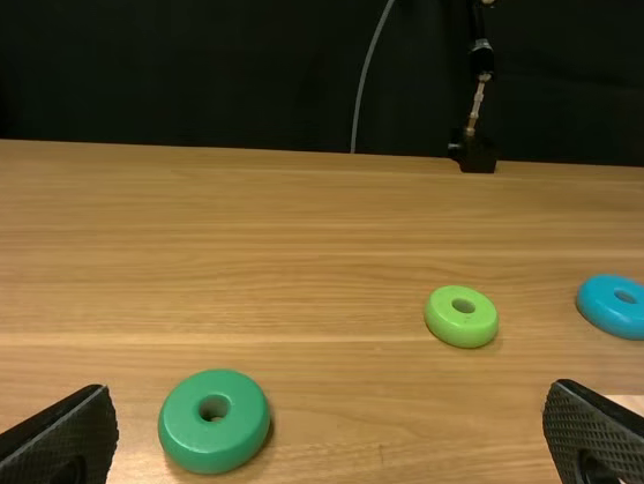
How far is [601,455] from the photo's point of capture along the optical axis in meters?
0.065

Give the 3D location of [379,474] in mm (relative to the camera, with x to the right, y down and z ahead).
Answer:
(30, 121, 233)

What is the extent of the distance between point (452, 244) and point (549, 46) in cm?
44.7

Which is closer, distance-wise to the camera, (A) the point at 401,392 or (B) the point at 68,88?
(A) the point at 401,392

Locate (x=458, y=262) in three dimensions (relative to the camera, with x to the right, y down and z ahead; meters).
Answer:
(0.124, 0.019, 0.410)

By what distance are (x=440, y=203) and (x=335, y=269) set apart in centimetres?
18.6

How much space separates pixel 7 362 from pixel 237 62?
0.503 m

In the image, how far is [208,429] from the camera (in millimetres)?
225

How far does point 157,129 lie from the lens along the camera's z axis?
2.249ft

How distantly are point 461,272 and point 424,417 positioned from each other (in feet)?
0.541

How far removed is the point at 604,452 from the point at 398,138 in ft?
2.259

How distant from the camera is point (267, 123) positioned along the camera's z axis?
0.696 m

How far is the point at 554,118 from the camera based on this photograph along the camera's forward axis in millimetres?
741

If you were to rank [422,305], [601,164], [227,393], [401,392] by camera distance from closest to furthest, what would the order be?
[227,393] < [401,392] < [422,305] < [601,164]

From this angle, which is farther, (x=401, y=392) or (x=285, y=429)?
(x=401, y=392)

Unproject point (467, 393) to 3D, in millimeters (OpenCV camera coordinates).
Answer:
(92, 96, 283)

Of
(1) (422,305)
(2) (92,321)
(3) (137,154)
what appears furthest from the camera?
(3) (137,154)

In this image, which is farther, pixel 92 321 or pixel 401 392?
pixel 92 321

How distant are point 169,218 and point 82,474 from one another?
1.267ft

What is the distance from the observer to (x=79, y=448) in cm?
6.9

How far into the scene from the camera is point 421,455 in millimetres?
244

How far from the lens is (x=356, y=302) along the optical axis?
351 millimetres

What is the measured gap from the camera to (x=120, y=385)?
267 millimetres
